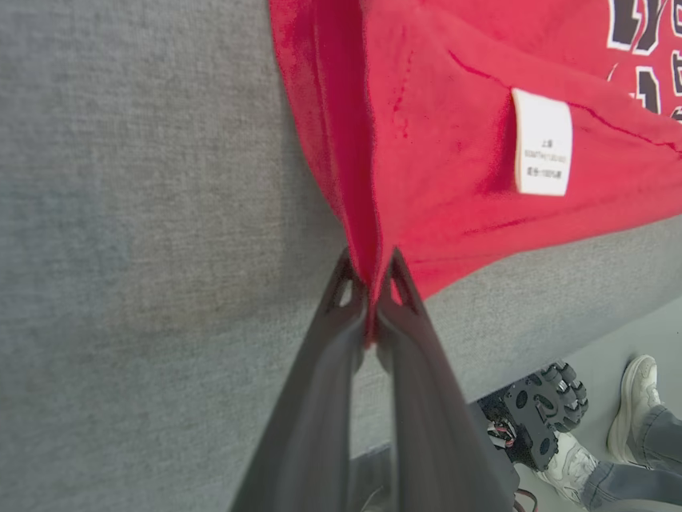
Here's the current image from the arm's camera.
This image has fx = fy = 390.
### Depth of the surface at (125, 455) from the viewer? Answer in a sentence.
I'd say 10.3 cm.

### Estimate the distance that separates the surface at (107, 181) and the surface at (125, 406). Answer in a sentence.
That's roughly 5.6 cm.

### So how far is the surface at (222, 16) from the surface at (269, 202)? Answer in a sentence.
It's about 4.7 cm.

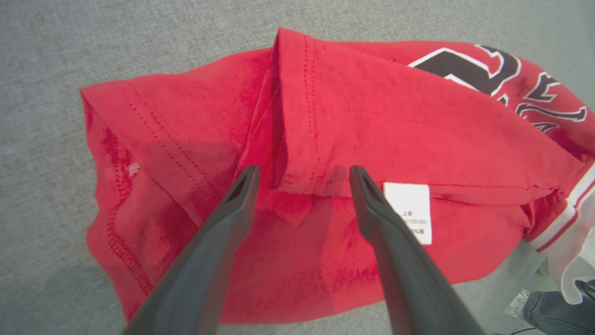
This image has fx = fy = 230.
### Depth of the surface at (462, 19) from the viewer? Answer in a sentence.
I'd say 20.6 cm.

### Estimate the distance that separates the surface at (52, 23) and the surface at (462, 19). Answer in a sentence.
That's roughly 29.3 cm.

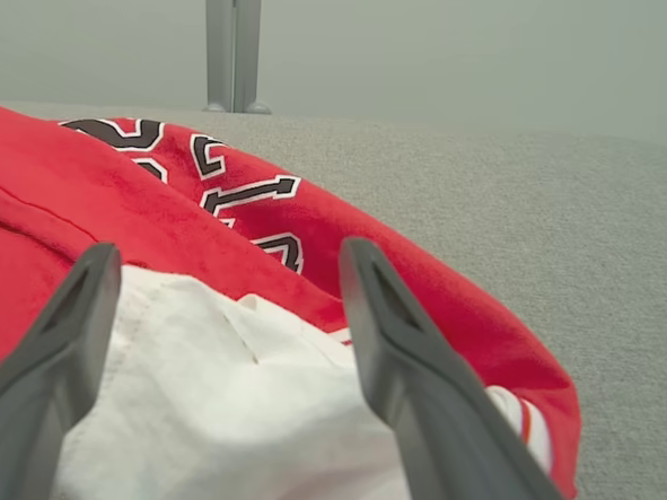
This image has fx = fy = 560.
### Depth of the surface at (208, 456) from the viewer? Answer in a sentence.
I'd say 12.8 cm.

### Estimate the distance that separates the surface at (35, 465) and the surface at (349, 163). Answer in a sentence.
That's roughly 34.1 cm.

